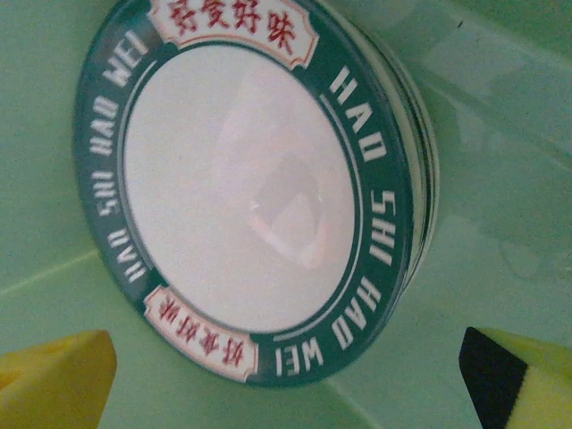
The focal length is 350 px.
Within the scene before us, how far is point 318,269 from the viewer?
14.3 cm

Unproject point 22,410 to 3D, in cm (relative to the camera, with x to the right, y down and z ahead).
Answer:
(-4.7, 3.5, 6.3)

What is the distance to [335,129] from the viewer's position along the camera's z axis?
0.402 ft

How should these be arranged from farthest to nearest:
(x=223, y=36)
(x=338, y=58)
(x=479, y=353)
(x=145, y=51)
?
(x=145, y=51), (x=223, y=36), (x=338, y=58), (x=479, y=353)

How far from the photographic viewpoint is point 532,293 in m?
0.148

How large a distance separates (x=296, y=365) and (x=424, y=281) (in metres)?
0.073

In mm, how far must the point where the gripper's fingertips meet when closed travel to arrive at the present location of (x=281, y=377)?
77

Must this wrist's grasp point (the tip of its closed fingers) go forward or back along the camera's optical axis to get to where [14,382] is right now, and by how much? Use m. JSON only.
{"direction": "back", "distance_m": 0.027}

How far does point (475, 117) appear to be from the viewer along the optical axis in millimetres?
142

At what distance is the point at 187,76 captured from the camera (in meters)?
0.155

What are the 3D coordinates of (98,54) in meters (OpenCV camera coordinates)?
(-0.087, -0.076, 0.165)

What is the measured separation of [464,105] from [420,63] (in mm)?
26

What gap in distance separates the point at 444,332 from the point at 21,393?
170mm

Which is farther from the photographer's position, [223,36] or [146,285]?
[146,285]

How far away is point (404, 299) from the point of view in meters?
0.179

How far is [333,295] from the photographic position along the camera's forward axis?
14.0 centimetres

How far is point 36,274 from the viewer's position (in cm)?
19.7

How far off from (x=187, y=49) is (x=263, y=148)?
54mm

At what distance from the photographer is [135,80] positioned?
0.166 m

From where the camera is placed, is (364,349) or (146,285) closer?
(364,349)

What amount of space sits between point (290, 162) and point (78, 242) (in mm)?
158

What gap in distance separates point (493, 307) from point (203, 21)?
174 millimetres

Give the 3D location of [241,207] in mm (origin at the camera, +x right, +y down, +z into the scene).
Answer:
(-18, -4, 160)

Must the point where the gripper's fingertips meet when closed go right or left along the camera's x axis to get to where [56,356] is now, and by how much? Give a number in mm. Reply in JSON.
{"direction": "left", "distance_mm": 50}

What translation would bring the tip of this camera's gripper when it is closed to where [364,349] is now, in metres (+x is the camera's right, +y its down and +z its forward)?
(0.030, 0.016, 0.039)

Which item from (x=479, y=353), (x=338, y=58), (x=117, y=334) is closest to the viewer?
(x=479, y=353)

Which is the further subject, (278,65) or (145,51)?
(145,51)
